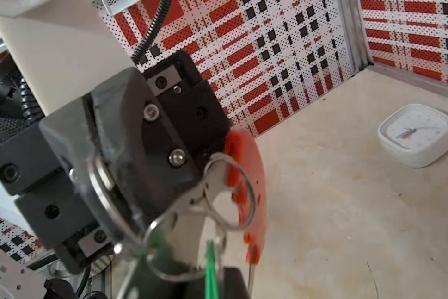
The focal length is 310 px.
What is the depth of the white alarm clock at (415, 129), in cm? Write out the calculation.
Actual size: about 9.7 cm
Endpoints: (399, 109), (437, 158)
Size in pixels = sqrt((437 - 399)^2 + (158 - 109)^2) = 62 px
Distance from the camera = focal length * actual size / size in pixels = 310 * 9.7 / 62 = 48.5 cm
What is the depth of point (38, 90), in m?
0.141
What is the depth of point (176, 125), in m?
0.157
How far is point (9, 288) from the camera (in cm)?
37.4
